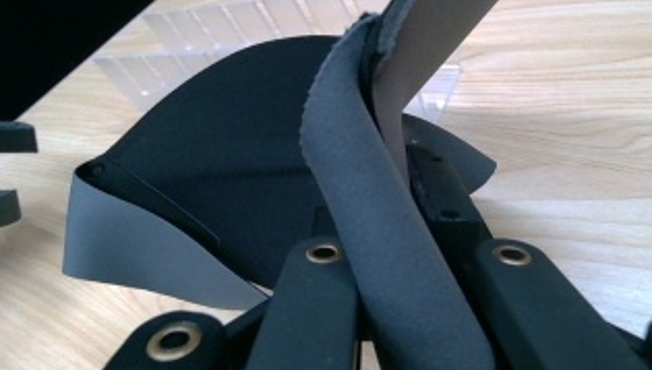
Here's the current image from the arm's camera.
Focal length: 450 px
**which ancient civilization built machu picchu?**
the inca

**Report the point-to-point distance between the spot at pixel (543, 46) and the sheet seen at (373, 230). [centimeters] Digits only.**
26.7

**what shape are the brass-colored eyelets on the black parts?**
they're round rings with a hole in the middle.

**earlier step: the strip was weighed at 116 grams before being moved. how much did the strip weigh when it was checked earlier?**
116 grams

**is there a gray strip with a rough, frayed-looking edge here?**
yes, a gray strip near the middle has a rough edge at its top.

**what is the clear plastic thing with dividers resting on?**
it's resting on the light wood-grain surface.

